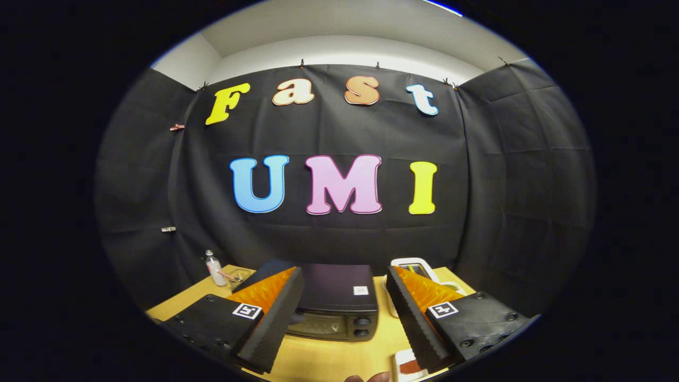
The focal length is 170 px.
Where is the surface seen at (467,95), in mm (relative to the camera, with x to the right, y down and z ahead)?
(869, -841, 771)

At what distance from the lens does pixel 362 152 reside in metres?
0.82

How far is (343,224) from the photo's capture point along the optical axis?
819 mm

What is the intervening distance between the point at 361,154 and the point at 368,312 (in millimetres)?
751

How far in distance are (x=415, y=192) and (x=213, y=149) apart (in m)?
1.20

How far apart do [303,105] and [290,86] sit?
222 mm

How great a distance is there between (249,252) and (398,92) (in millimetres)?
1349

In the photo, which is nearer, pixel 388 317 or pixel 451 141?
pixel 388 317

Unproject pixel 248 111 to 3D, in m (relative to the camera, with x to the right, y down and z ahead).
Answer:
(-0.573, -0.598, 0.795)

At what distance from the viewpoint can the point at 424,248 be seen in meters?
0.83

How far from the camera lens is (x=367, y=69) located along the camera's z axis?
818mm

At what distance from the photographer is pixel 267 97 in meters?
0.80

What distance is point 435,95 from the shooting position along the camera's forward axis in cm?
84.0

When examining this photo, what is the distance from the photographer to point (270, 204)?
0.81 m

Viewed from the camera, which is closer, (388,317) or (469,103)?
(388,317)

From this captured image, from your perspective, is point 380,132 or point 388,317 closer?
point 388,317

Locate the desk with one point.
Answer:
[323,360]

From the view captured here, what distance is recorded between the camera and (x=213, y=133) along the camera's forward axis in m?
0.79
